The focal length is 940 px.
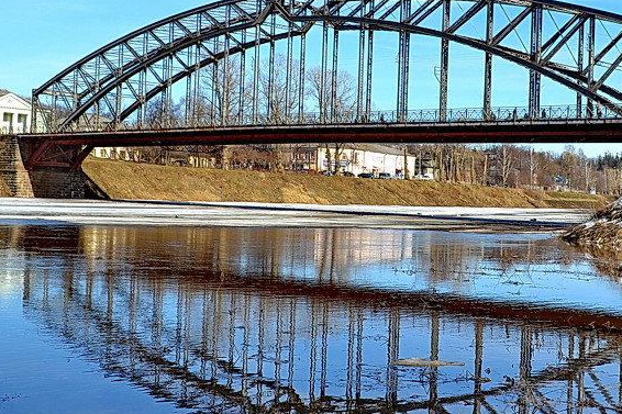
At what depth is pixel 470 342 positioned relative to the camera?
1371 cm

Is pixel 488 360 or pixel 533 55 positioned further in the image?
pixel 533 55

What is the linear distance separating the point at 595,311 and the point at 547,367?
572cm

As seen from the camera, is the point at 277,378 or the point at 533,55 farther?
the point at 533,55

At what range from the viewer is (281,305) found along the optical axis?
16.9 metres

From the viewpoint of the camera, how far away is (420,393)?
10.2 metres

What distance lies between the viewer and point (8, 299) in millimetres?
16910

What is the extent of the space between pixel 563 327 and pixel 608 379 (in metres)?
4.11

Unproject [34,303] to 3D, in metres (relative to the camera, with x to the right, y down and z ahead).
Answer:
(-4.62, 1.61, 16.40)

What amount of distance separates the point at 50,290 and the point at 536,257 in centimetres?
1745

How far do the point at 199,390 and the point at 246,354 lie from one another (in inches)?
80.1

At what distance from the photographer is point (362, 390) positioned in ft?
33.8

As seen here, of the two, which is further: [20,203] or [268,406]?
[20,203]

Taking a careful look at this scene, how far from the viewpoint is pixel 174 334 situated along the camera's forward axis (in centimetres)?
1342

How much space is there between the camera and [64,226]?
42.8 m

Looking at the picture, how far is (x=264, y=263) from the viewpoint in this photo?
25.6 m

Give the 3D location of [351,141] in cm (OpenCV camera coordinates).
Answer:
(317, -518, 7360)

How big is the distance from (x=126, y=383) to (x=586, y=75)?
215 feet

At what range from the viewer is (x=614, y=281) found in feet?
74.4

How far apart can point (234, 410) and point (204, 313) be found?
20.8 feet

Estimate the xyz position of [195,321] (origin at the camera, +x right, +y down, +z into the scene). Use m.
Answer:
(-1.75, 1.73, 14.68)

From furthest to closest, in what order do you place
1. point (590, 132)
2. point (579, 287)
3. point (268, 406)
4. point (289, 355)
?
point (590, 132) > point (579, 287) > point (289, 355) > point (268, 406)

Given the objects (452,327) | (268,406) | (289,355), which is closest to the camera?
(268,406)
